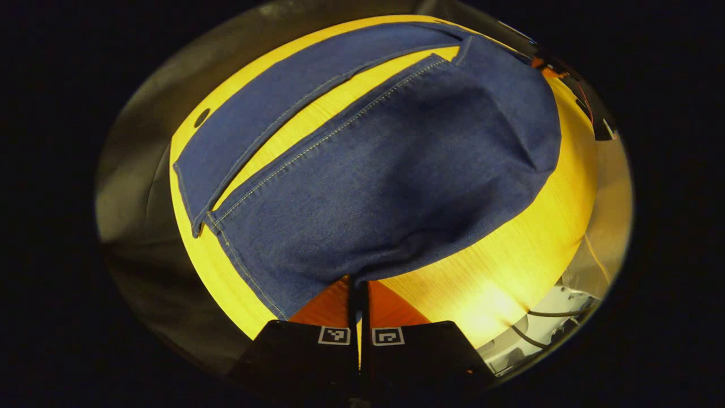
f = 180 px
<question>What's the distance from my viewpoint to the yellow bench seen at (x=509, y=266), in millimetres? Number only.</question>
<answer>114</answer>
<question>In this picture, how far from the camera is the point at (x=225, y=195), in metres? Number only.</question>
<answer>0.158</answer>
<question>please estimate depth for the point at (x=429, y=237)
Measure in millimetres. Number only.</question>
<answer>124</answer>
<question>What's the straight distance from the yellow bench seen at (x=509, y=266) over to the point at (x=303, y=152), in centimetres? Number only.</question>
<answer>21.6</answer>
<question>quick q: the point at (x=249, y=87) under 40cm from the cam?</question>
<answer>yes</answer>
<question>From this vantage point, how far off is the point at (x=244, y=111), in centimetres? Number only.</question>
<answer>15.9</answer>
